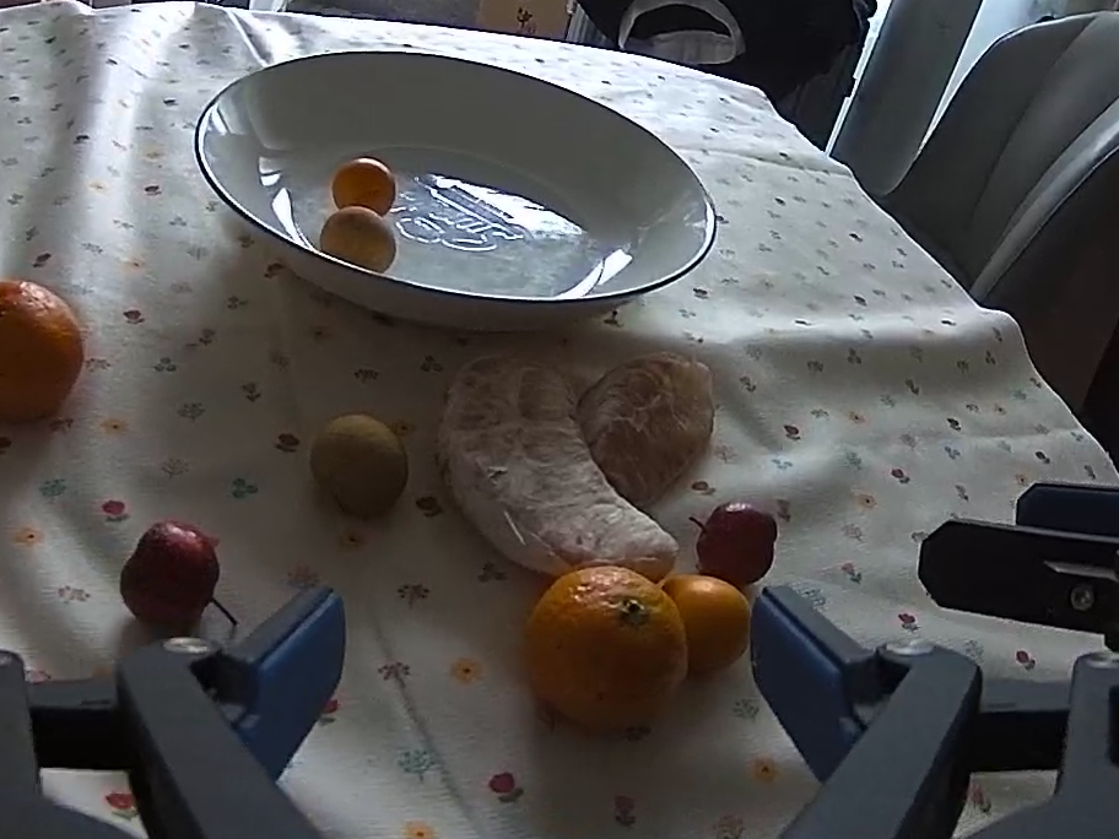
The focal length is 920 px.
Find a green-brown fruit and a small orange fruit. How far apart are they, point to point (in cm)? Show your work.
Green-brown fruit: at (357, 463), depth ≈ 24.2 cm
Small orange fruit: at (706, 618), depth ≈ 22.9 cm
Gap in the image plane ≈ 10.0 cm
Depth gap = 24.2 - 22.9 = 1.3 cm
Total distance = √(gap in the image plane² + depth gap²) = √(10.0² + 1.3²) = 10.1 cm
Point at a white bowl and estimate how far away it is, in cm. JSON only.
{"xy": [637, 167], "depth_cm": 40.4}
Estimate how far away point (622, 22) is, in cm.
126.3
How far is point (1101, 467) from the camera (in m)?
0.364
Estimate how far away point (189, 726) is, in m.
0.078
